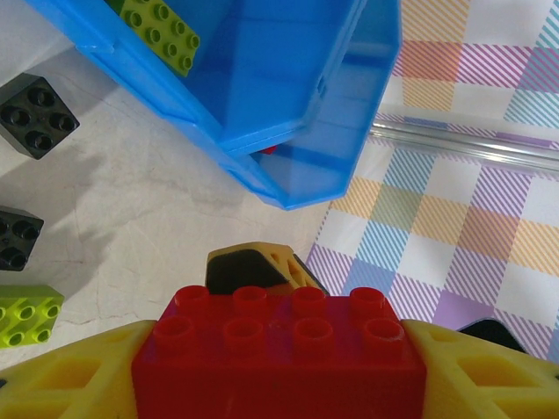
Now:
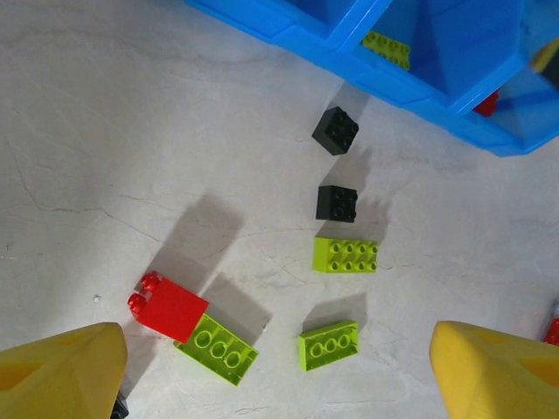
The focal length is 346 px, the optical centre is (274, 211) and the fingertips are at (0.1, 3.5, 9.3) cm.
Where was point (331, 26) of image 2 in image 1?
out of view
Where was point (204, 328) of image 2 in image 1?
out of view
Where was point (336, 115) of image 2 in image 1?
[31, 91]
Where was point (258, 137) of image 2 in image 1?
out of view
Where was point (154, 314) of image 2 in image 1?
out of view
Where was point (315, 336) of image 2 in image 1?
out of view
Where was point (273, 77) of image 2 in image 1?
out of view
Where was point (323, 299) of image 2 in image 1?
out of view
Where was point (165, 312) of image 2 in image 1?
out of view
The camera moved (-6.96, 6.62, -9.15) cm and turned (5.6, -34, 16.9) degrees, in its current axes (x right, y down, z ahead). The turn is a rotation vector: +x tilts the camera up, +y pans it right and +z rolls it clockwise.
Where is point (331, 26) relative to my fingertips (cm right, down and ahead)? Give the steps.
Same point in image 1: out of view, so can't triangulate
Estimated depth ≈ 25.3 cm
Right of the camera = (x - centre x) × depth / focal length = (331 - 274) × 25.3 / 346 = 4.2 cm
Down from the camera = (y - centre y) × depth / focal length = (26 - 211) × 25.3 / 346 = -13.5 cm
From the fingertips = (right, down, depth) - fingertips = (4.2, -13.5, 25.3) - (0.1, 3.5, 9.3) = (4.1, -17.0, 16.0) cm
Between the fingers? no
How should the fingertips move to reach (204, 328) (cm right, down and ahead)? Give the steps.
Same point in image 1: out of view, so can't triangulate
Estimated depth ≈ 26.1 cm
Right of the camera = (x - centre x) × depth / focal length = (204 - 274) × 26.1 / 346 = -5.3 cm
Down from the camera = (y - centre y) × depth / focal length = (328 - 211) × 26.1 / 346 = 8.8 cm
From the fingertips = (right, down, depth) - fingertips = (-5.3, 8.8, 26.1) - (0.1, 3.5, 9.3) = (-5.4, 5.3, 16.8) cm
Between the fingers? no
